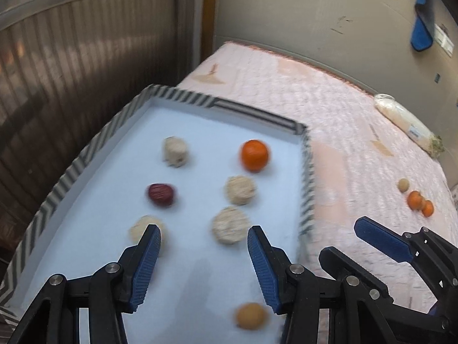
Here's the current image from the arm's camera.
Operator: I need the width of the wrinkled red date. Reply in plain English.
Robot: About 2.4 centimeters, judging by the image.
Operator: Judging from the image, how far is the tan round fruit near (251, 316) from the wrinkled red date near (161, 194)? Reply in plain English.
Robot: About 12.7 centimeters.
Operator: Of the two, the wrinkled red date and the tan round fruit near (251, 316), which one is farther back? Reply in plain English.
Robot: The more distant is the wrinkled red date.
